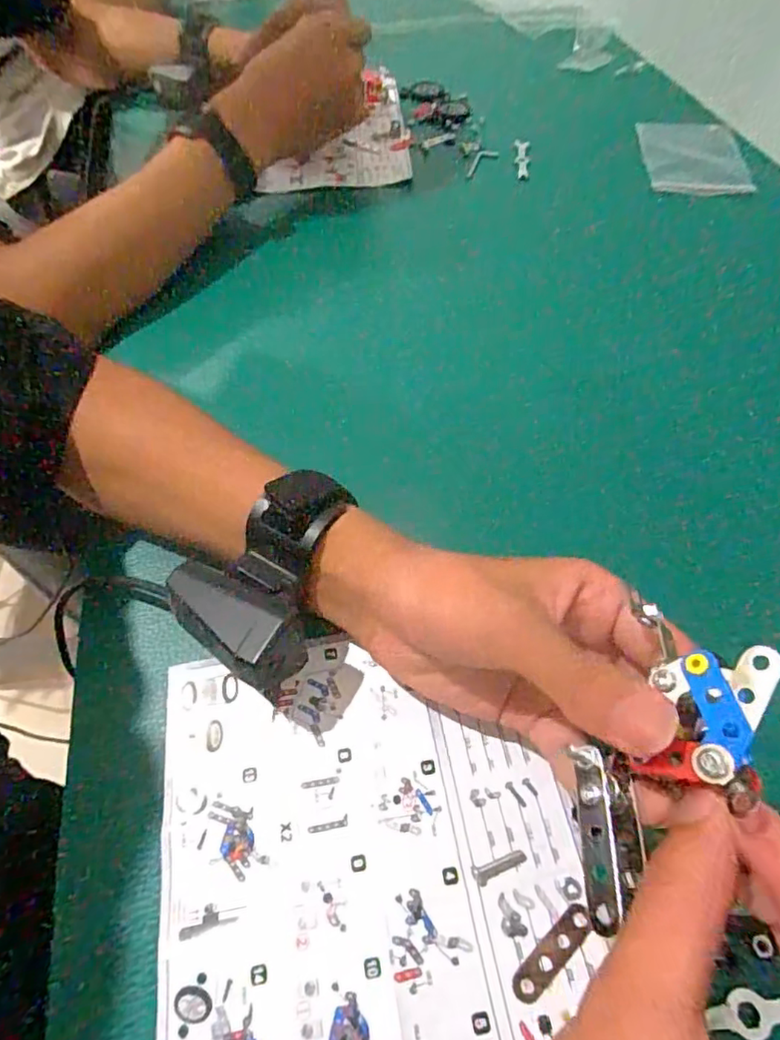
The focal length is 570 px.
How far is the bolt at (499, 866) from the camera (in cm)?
22.6
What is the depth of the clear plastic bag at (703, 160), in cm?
54.6
